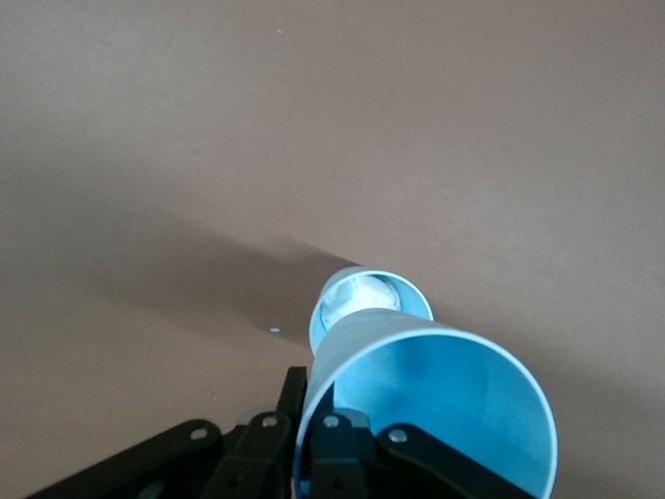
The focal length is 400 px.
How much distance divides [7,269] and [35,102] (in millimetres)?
126

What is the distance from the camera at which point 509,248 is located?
1.071 feet

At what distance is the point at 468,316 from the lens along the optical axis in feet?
1.087

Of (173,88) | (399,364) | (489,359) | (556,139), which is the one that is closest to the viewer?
(489,359)

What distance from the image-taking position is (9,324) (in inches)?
12.03

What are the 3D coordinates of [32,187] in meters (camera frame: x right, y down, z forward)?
(-0.224, -0.049, 0.295)

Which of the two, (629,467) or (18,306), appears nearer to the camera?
(18,306)

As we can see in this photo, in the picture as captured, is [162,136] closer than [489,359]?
No

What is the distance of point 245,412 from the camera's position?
0.327 meters

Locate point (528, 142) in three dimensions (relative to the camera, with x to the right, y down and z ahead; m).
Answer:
(0.152, -0.088, 0.317)

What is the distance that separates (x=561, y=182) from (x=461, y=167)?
8.4 cm

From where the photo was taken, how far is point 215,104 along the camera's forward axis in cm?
29.7

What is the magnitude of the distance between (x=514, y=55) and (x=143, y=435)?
1.375ft

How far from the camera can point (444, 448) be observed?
0.344 feet

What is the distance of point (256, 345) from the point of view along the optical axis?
1.053 feet

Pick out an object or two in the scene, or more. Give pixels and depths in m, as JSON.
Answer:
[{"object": "held cup", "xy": [436, 411], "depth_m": 0.187}]

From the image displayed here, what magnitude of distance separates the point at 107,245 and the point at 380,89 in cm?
23.8

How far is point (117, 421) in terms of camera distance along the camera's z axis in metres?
0.320
